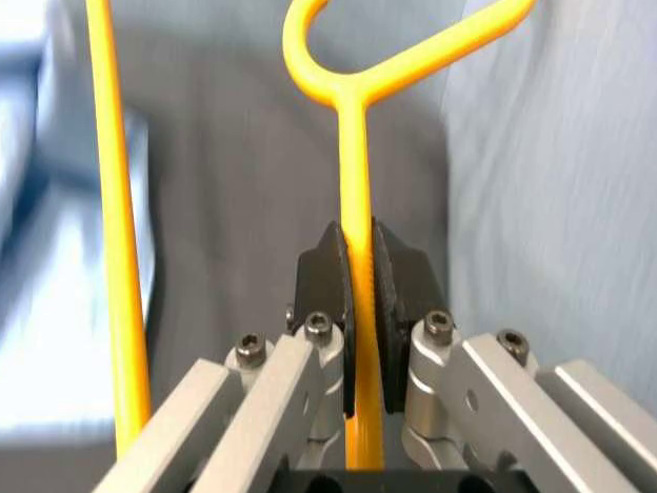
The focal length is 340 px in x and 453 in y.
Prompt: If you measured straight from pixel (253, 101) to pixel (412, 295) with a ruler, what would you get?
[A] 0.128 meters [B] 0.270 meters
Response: [B] 0.270 meters

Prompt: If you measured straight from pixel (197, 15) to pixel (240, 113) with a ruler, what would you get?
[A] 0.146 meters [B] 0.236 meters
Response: [A] 0.146 meters

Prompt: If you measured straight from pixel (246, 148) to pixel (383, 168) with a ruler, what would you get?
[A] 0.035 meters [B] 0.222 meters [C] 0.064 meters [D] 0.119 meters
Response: [D] 0.119 meters

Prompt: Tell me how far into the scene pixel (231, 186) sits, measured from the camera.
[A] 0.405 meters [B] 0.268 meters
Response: [B] 0.268 meters

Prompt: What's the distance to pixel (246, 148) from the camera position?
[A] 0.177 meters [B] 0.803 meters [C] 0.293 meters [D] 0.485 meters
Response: [C] 0.293 meters

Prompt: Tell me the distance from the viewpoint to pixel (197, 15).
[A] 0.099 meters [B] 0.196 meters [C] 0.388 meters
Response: [C] 0.388 meters

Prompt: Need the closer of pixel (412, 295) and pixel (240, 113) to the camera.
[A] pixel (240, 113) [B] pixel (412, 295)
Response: [B] pixel (412, 295)

